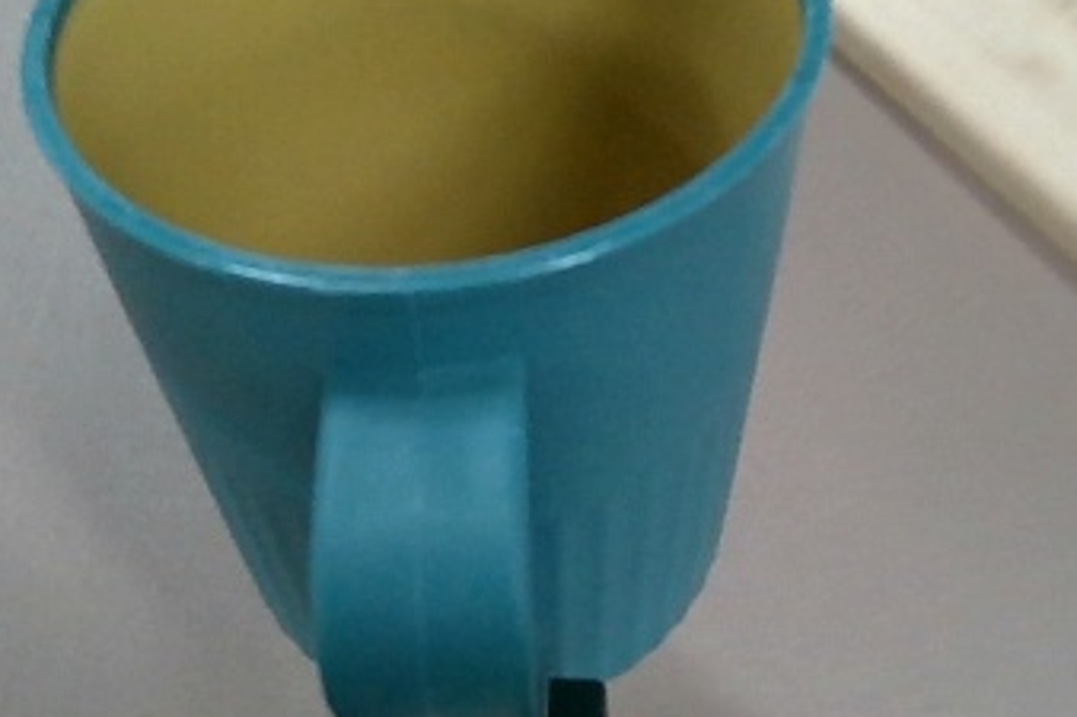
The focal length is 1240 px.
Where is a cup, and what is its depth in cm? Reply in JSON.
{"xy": [419, 97], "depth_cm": 16.8}
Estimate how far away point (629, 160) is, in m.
0.17
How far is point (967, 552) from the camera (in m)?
0.29
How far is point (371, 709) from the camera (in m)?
0.10
